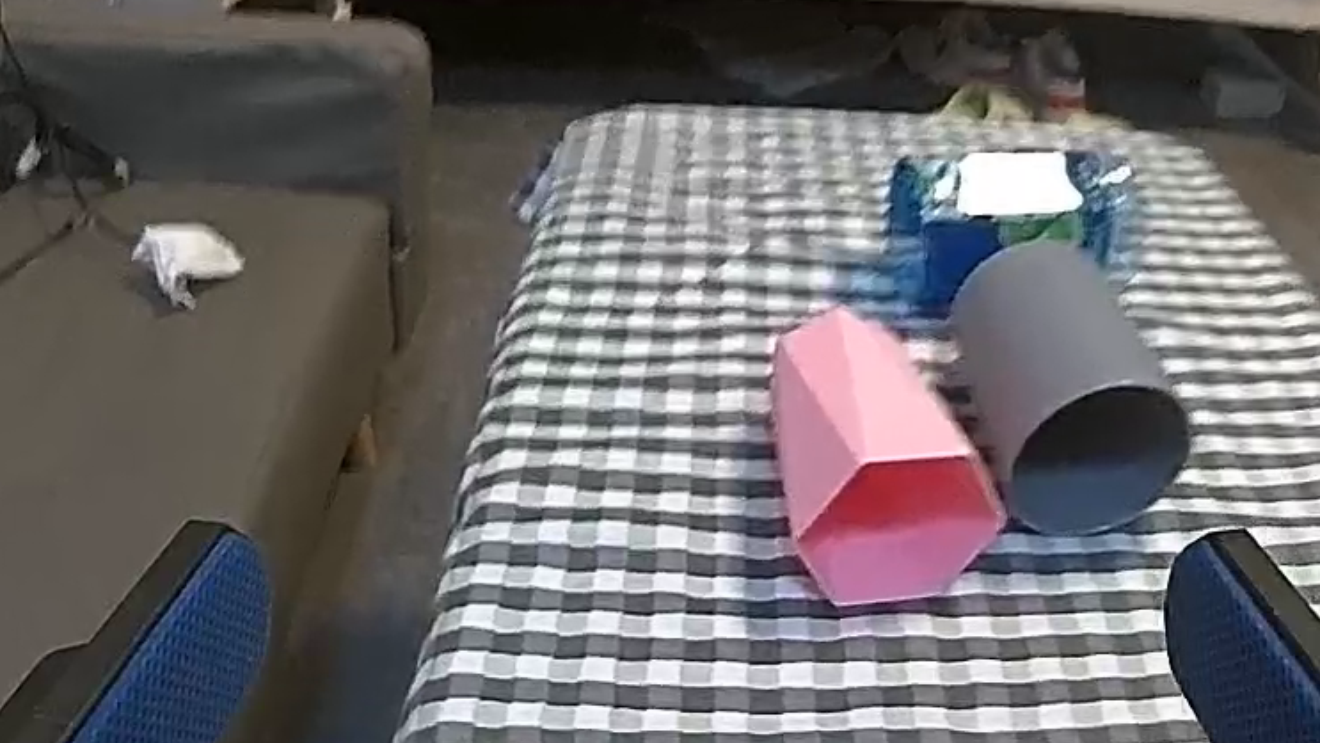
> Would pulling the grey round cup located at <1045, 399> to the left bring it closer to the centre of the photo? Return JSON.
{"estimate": "yes"}
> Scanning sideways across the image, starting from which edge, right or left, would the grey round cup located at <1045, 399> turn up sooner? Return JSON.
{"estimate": "right"}
